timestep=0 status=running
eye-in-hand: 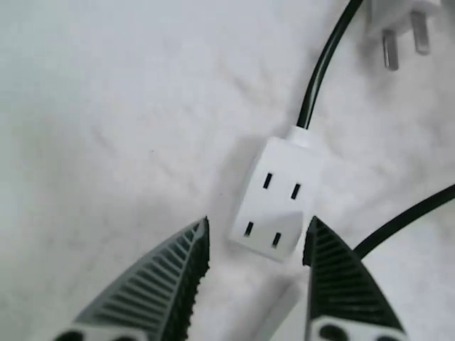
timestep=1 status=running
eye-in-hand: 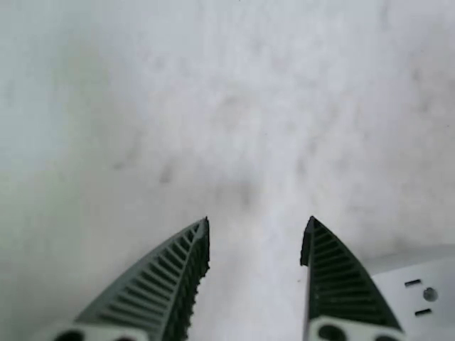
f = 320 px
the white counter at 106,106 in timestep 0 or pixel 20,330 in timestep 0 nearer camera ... The white counter at 106,106 in timestep 0
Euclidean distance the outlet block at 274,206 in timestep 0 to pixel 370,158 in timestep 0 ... 0.04 m
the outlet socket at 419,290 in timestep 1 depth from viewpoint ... 0.12 m
